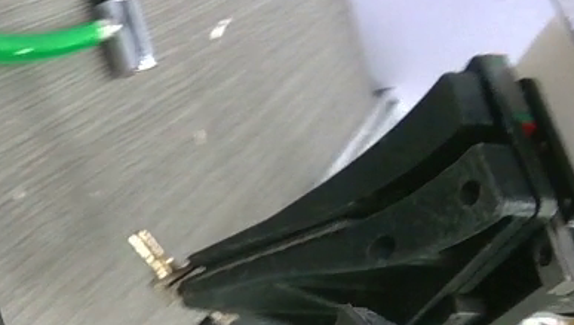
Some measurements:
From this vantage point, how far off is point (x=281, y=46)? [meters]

~0.551 meters.

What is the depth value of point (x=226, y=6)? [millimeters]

~478 millimeters.

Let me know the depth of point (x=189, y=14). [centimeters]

~43.0 centimeters.

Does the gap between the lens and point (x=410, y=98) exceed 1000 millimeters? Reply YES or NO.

NO.

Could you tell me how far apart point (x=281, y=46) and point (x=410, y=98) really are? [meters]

~0.291 meters.

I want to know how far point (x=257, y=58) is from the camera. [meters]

~0.508 meters.

